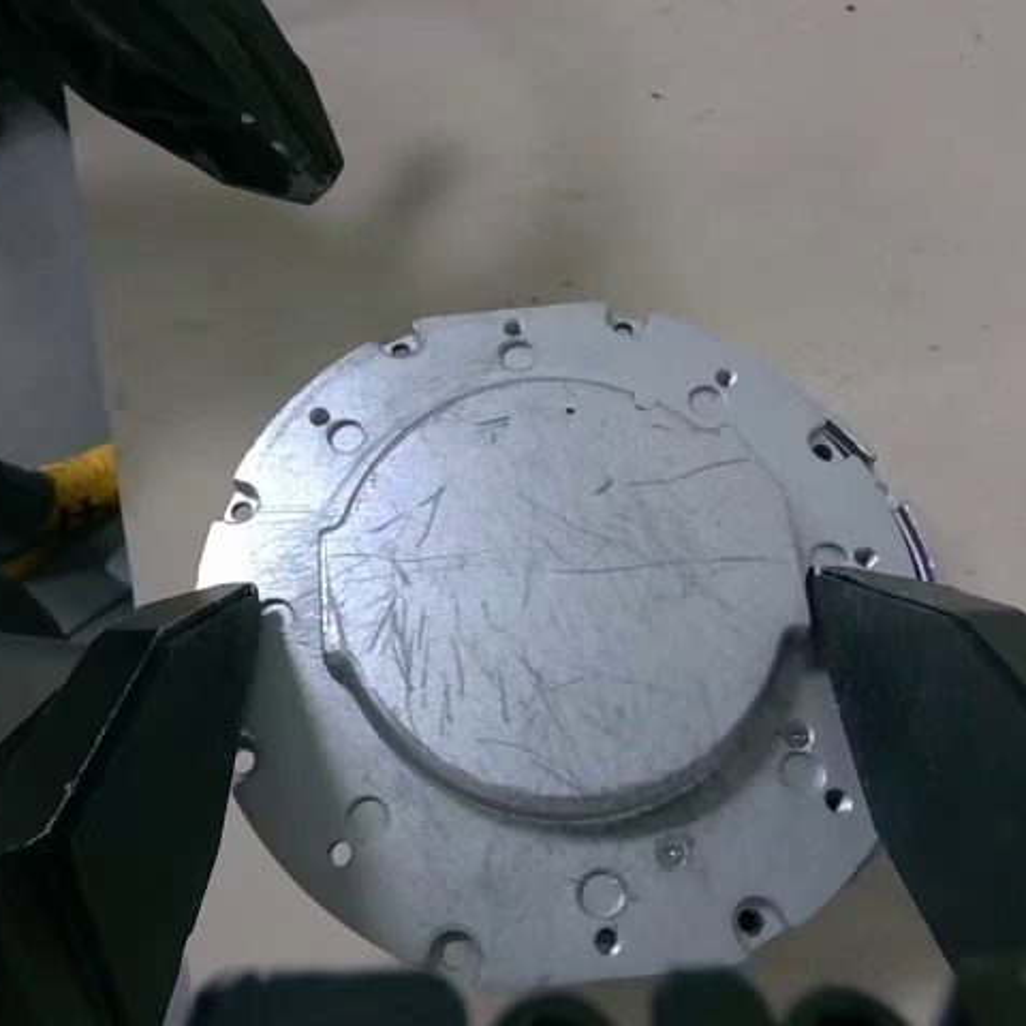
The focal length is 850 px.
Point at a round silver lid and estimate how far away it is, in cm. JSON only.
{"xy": [548, 757], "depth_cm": 8.9}
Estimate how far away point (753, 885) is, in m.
0.09
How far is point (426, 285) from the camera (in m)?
0.18
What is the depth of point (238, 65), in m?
0.13
